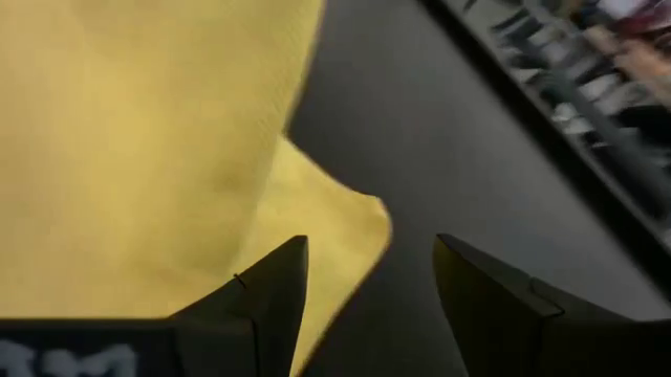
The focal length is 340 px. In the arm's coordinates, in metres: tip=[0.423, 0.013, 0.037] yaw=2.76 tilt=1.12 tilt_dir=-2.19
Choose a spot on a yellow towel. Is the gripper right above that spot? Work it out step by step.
Yellow towel: pixel (159, 186)
Spot straight below the gripper: (315, 299)
Gap right in the image ≈ -0.069 m
Gap up in the image ≈ 0.028 m
Image right, in the arm's axes = (cos(yaw), sin(yaw)) = (cos(2.76), sin(2.76)) = (-0.928, 0.372)
Image up, in the arm's axes = (-sin(yaw), cos(yaw)) = (-0.372, -0.928)
Move = gap right · image right + gap up · image up = -0.069 · (-0.928, 0.372) + 0.028 · (-0.372, -0.928) = (0.054, -0.052) m
New position = tip + move = (0.423, 0.013) + (0.054, -0.052) = (0.477, -0.039) m
Length of the move = √(0.054² + (-0.052)²) = 0.075 m
Lined up (within 0.02 m)? 0.075 ≥ 0.02, so no
